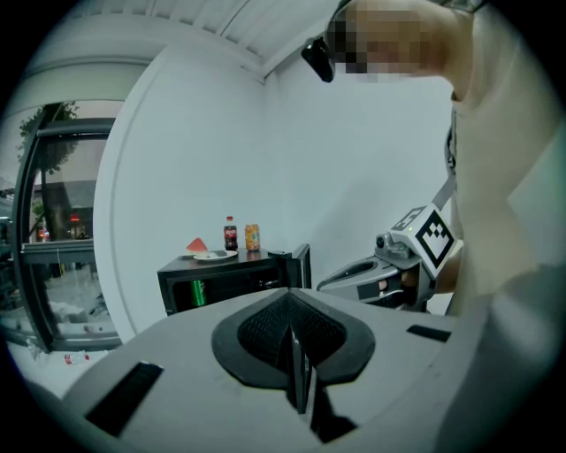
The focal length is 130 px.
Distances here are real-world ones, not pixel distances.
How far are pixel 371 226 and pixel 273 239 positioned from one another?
1.969ft

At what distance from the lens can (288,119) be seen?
0.853 meters

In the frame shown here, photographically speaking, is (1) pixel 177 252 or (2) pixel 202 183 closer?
(1) pixel 177 252

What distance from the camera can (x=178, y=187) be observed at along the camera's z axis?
1.796ft

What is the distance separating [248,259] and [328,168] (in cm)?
60.9

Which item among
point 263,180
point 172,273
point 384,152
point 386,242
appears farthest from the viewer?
point 263,180

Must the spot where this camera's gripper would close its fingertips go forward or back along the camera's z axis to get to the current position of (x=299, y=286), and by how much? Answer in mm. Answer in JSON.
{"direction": "forward", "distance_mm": 274}

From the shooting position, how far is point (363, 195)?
57.2 centimetres

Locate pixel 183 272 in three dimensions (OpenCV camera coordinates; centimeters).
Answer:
(-26.5, 12.0, 28.2)

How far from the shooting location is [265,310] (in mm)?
76

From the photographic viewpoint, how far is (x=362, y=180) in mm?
572

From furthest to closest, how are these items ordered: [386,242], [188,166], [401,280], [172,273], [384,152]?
[188,166], [384,152], [172,273], [386,242], [401,280]

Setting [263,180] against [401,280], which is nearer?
[401,280]

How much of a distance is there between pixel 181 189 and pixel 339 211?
807mm

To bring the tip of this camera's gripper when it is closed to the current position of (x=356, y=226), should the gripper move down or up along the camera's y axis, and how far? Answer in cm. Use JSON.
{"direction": "up", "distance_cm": 4.5}

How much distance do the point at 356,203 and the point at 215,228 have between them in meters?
0.737

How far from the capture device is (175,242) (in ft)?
1.746

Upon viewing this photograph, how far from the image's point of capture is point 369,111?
50.4cm

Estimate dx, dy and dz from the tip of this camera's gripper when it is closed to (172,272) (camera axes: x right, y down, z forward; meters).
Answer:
(-0.298, 0.068, 0.156)

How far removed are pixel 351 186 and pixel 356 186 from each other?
1.05 inches

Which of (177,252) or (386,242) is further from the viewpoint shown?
(177,252)

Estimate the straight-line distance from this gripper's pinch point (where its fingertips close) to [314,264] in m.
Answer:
0.676

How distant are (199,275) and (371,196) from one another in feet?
2.343

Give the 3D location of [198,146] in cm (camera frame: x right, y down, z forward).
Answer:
(-50.0, -44.6, 61.1)

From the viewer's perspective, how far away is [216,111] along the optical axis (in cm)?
66.7

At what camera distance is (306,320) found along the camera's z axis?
78 mm

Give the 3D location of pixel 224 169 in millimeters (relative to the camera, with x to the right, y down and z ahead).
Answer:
(-374, -332, 720)
